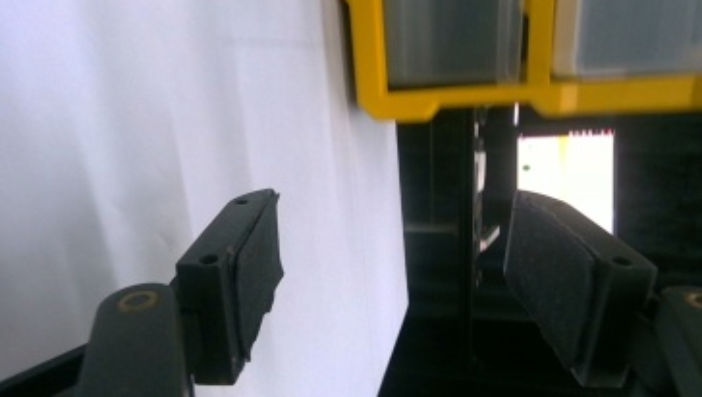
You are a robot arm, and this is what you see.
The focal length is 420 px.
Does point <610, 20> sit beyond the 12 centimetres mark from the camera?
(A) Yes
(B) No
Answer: (A) Yes
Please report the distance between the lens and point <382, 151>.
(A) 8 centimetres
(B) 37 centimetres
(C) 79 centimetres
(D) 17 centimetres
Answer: (B) 37 centimetres
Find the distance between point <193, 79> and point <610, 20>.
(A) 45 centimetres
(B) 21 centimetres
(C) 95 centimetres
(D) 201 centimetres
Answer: (B) 21 centimetres
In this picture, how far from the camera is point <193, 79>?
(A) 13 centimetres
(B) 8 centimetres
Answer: (A) 13 centimetres
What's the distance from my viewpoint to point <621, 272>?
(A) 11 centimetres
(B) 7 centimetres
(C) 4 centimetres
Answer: (B) 7 centimetres
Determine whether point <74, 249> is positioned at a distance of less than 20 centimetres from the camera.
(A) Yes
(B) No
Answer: (A) Yes
